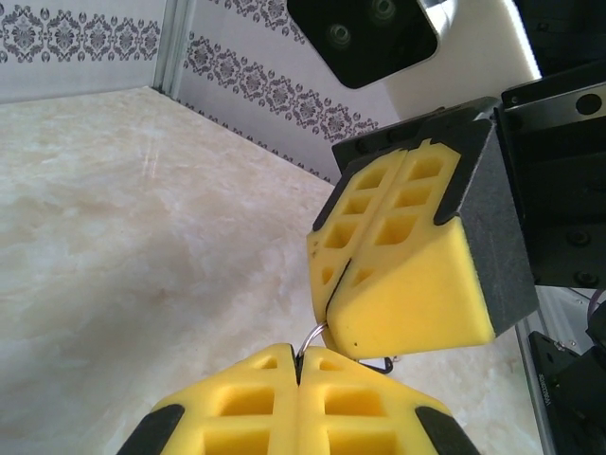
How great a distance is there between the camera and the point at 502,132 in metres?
0.111

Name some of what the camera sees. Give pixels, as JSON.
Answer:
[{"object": "keyring", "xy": [316, 337]}]

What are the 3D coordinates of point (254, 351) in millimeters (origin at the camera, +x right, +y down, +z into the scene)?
(-35, 99, 305)

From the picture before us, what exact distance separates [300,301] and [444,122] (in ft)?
0.922

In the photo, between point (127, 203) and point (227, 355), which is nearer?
point (227, 355)

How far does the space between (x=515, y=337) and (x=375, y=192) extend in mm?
452

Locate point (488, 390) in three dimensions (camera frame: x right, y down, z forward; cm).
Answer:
(19.1, 15.9, 36.7)

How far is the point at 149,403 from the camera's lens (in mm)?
243

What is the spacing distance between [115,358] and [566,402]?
1.409ft

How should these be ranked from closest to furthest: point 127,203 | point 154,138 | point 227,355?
point 227,355
point 127,203
point 154,138

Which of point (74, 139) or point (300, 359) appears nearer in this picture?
point (300, 359)

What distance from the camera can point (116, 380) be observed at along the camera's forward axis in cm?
24.6

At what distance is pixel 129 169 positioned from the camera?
451mm

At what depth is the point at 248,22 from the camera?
66.6 centimetres

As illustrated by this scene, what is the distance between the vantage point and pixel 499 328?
9.5 centimetres

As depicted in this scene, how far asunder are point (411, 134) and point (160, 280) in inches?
10.41

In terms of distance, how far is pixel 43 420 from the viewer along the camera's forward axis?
21.4 cm

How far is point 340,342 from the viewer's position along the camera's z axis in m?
0.092
